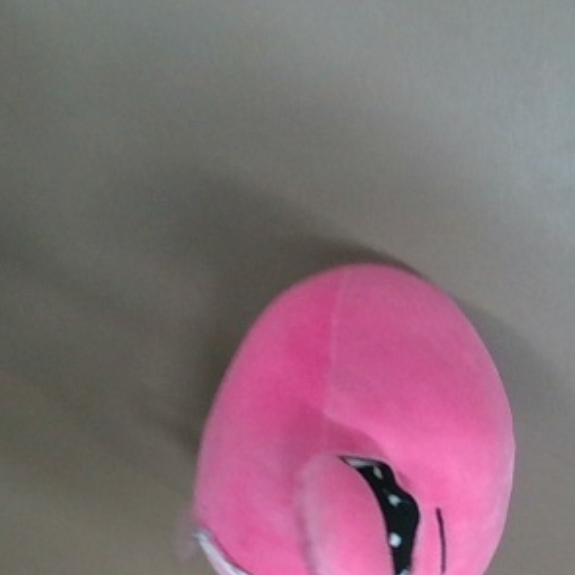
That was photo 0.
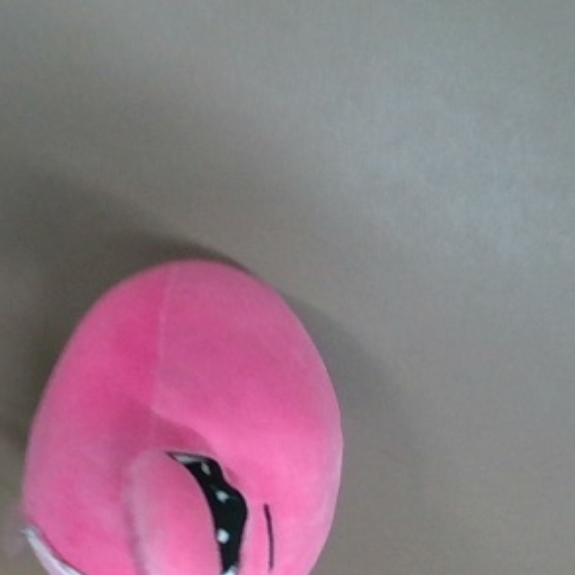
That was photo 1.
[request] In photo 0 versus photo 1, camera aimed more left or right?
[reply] Left
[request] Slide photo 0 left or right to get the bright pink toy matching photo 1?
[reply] Left
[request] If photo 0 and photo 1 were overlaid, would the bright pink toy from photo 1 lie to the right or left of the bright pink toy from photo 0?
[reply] Left
